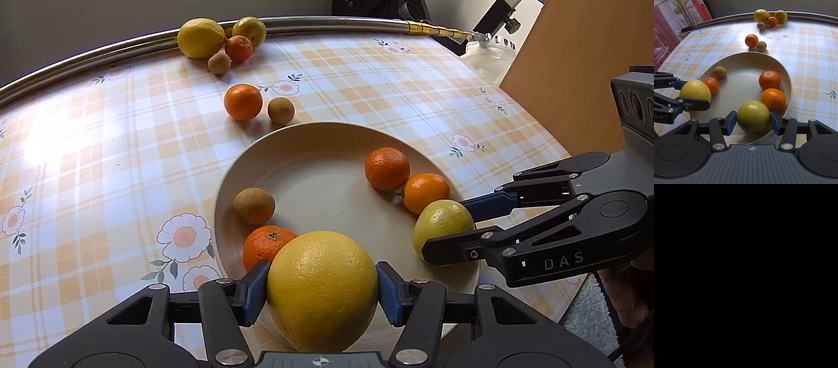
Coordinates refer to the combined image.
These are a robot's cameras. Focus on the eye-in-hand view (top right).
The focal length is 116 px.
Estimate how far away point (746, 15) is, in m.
0.416
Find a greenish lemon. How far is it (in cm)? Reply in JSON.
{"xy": [753, 116], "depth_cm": 12.6}
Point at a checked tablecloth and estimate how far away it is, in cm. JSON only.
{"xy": [823, 63], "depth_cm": 21.7}
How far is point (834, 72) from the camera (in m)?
0.198
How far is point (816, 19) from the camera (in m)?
0.317
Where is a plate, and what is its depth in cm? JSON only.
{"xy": [785, 74], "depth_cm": 19.4}
